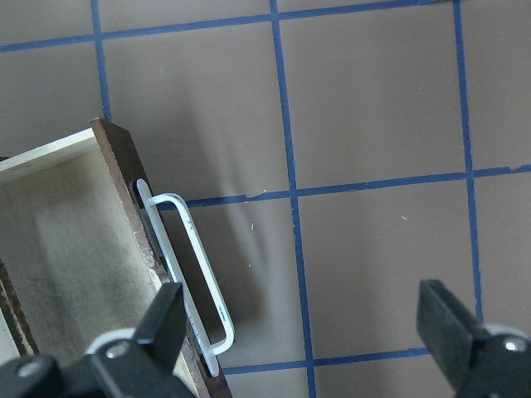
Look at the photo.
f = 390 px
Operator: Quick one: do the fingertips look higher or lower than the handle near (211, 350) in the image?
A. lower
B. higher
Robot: B. higher
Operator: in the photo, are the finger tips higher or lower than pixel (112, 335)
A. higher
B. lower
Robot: A. higher
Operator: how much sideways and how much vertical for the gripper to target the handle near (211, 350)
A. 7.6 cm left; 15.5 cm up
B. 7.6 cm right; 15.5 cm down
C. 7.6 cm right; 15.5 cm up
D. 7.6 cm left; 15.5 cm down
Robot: D. 7.6 cm left; 15.5 cm down
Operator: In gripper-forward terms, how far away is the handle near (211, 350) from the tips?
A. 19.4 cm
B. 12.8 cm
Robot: A. 19.4 cm
